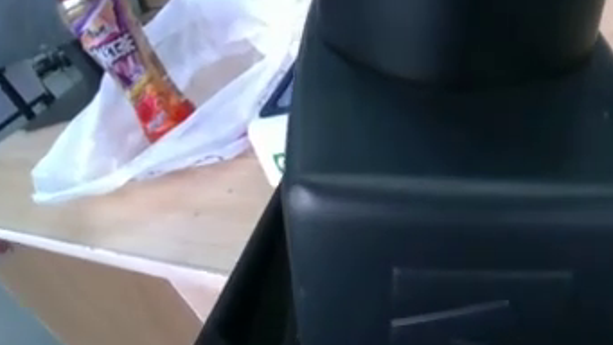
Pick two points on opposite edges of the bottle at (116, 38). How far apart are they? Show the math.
Physical size ≈ 5.8 cm
Endpoints: (92, 56), (139, 22)
Size in pixels = √((139 - 92)² + (56 - 22)²) = 58 px
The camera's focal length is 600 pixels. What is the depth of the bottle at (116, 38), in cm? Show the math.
Distance from the camera = focal length × physical size / size in pixels = 600 × 5.8 / 58 = 60.0 cm
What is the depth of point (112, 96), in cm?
66.3
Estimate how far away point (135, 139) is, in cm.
67.5
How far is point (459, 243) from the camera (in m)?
0.056
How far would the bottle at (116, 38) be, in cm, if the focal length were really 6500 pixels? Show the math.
Distance from the camera = focal length × physical size / size in pixels = 6500 × 5.8 / 58 = 650.0 cm
